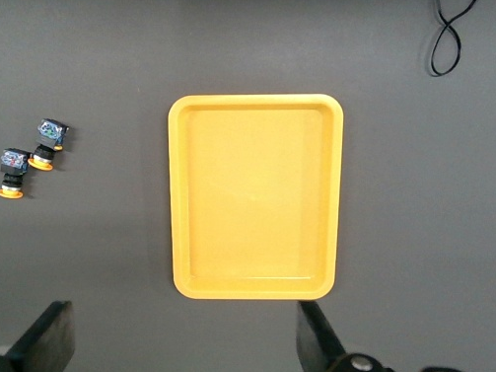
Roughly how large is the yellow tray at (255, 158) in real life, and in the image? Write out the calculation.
Physical size ≈ 33.1 cm
Edges: (255, 95), (255, 298)
Size in pixels = 298 − 95 = 203 px
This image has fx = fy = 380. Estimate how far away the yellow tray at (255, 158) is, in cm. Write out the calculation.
Distance from the camera = focal length × physical size ÷ size in pixels = 380 × 33.1 ÷ 203 = 62.0 cm
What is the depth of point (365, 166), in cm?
61.0
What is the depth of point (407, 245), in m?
0.631
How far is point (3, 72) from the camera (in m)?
0.614
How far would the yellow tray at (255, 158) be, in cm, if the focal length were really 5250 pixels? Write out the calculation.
Distance from the camera = focal length × physical size ÷ size in pixels = 5250 × 33.1 ÷ 203 = 856.0 cm
